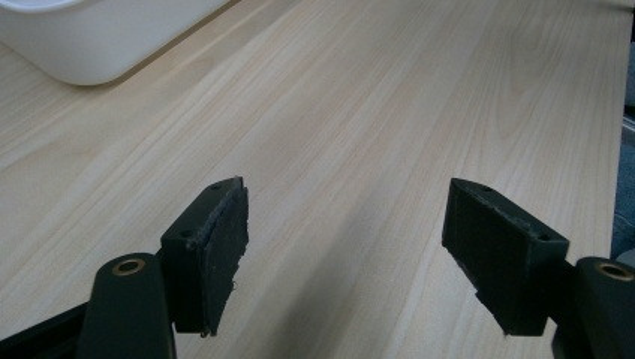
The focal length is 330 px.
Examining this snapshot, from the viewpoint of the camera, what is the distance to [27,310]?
12.1 cm

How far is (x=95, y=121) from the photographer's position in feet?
0.530

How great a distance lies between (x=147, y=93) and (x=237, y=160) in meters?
0.064

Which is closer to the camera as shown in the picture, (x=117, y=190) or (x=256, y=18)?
(x=117, y=190)

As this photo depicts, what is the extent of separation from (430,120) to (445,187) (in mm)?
44

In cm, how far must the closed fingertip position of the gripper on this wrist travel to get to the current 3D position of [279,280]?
5.0

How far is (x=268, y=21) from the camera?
0.699 ft

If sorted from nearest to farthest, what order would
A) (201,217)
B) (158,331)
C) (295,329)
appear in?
(158,331), (201,217), (295,329)

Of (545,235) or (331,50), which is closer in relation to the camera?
(545,235)

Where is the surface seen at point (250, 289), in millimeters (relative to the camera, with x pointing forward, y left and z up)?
(135, 28, -46)

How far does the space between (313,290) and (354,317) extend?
0.066ft

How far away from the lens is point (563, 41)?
0.809 ft

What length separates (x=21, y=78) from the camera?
16.7cm

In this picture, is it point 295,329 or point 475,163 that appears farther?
point 475,163

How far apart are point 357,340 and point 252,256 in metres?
0.055

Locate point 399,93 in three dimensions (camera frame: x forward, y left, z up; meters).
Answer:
(0.198, -0.050, 0.053)

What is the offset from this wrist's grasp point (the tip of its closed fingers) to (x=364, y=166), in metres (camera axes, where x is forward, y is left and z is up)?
(0.057, -0.015, 0.014)

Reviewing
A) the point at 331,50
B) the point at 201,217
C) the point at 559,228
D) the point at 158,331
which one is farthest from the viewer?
the point at 331,50

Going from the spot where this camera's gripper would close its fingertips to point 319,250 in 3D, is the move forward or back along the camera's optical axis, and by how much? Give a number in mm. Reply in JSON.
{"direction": "forward", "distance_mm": 33}

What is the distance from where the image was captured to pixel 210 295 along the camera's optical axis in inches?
2.76

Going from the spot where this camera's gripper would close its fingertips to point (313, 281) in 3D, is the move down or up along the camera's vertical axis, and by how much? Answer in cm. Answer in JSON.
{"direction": "down", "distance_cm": 3.7}

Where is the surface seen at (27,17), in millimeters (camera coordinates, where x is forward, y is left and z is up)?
(128, 114, 64)

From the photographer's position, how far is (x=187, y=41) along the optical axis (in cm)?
19.5

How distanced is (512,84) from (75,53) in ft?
0.821

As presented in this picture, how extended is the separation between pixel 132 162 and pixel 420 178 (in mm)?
143

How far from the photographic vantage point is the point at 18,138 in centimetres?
15.2

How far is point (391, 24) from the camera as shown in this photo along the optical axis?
0.228 m
